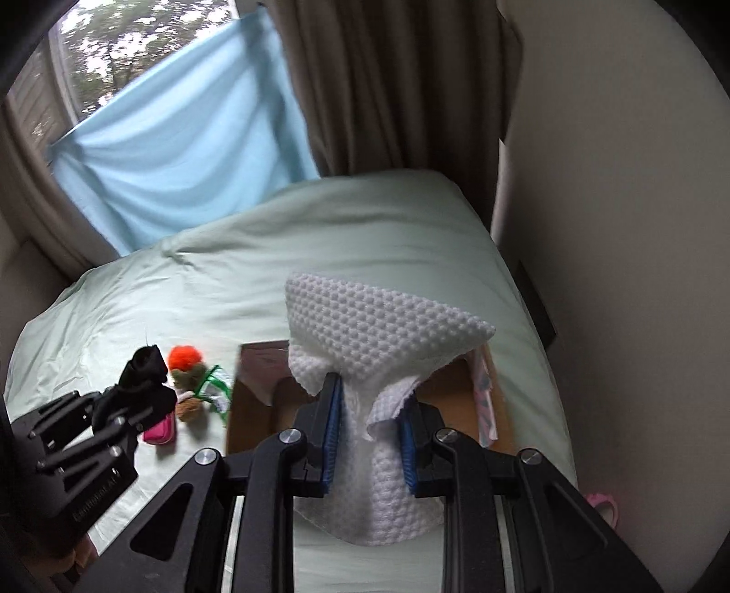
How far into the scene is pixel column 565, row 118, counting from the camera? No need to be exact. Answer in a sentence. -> The estimated depth of pixel column 565, row 118 from the camera is 32 centimetres.
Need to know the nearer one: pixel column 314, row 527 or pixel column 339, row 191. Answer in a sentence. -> From the camera's viewpoint, the closer of pixel column 314, row 527 and pixel column 339, row 191 is pixel column 314, row 527.
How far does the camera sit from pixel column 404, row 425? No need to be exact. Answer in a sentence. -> The camera sees pixel column 404, row 425 at a depth of 9 centimetres.
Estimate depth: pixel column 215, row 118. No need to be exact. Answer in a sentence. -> From the lens, pixel column 215, row 118 is about 67 centimetres away.
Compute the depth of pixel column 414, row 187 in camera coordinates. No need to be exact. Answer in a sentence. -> The distance from the camera to pixel column 414, row 187 comes out to 60 centimetres.
